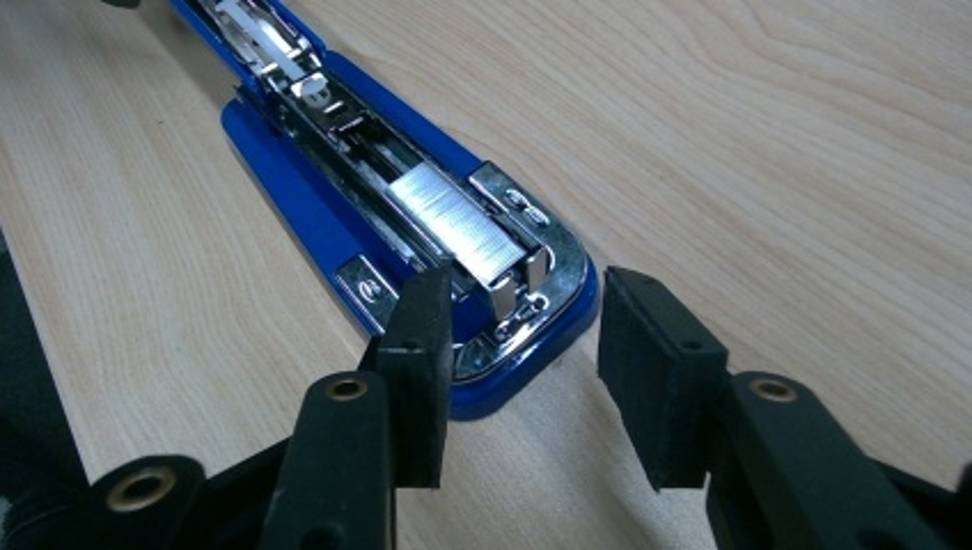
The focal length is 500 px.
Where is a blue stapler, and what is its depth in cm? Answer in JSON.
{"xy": [395, 207], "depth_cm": 11.5}
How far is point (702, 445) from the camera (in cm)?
7.1
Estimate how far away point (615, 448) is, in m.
0.12
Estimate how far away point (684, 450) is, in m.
0.07
